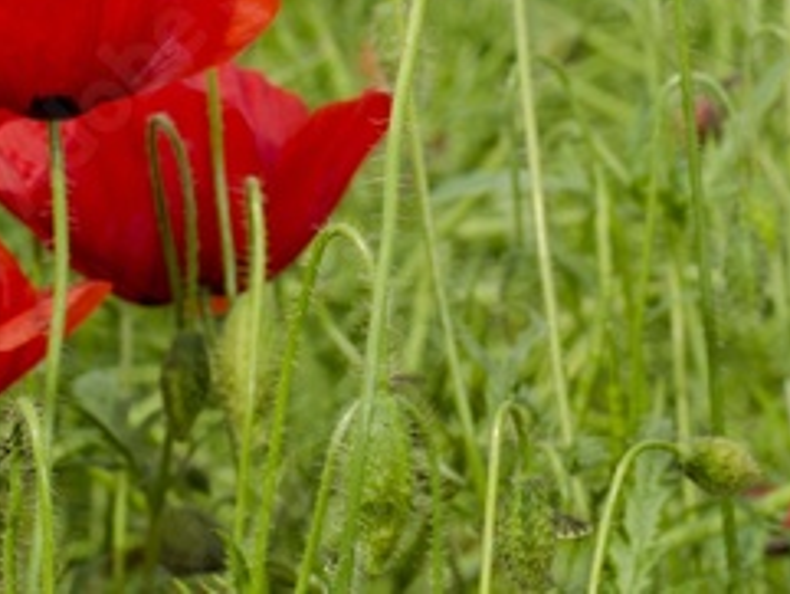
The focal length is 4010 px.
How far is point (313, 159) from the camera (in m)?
0.710
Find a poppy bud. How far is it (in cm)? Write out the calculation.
Location: (385, 484)
Endpoints: (381, 572), (391, 392)
Span in pixels = sqrt((391 - 381)**2 + (572 - 392)**2) = 180 px
Physical span ~ 2.7 cm
Depth = focal length * physical span / span in pixels = 4010 * 2.7 / 180 = 60.1 cm
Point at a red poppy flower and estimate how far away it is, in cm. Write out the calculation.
Location: (126, 188)
Endpoints: (1, 201), (381, 136)
Span in pixels = sqrt((381 - 1)**2 + (201 - 136)**2) = 386 px
Physical span ~ 6.9 cm
Depth = focal length * physical span / span in pixels = 4010 * 6.9 / 386 = 71.7 cm
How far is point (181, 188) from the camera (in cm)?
72.0
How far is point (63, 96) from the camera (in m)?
0.652
